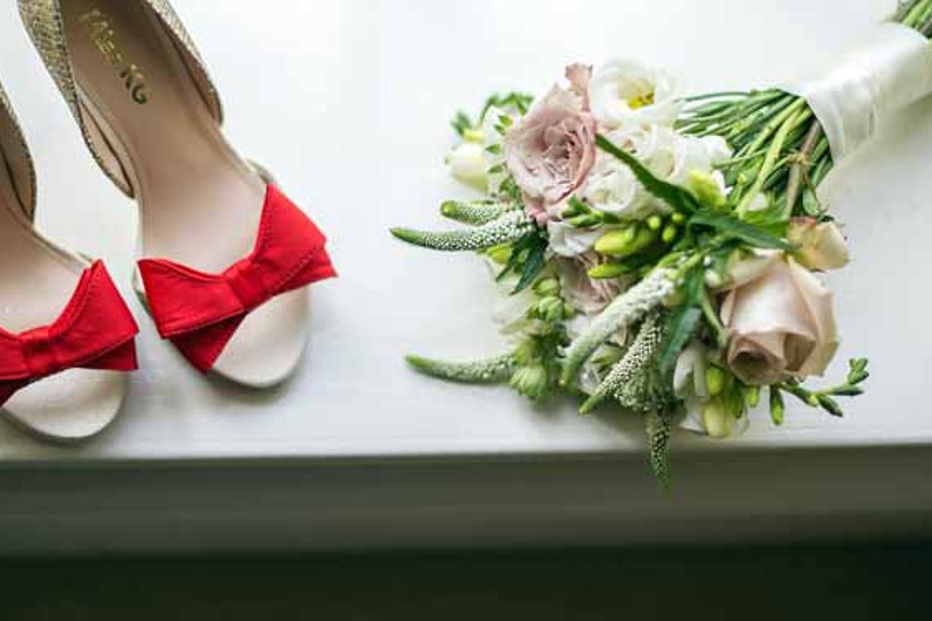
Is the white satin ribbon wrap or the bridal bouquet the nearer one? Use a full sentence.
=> The nearer to the camera, of the white satin ribbon wrap and the bridal bouquet, is the bridal bouquet.
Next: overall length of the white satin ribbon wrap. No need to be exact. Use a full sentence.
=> Measured end to end, the white satin ribbon wrap is approximately 6 centimetres.
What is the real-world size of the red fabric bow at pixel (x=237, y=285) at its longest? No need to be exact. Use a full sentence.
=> From one end to the other, the red fabric bow at pixel (x=237, y=285) is roughly 8 centimetres.
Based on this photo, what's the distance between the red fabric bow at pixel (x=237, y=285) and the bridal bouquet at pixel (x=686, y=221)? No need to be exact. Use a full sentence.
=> Going straight from the red fabric bow at pixel (x=237, y=285) to the bridal bouquet at pixel (x=686, y=221) covers 20 centimetres.
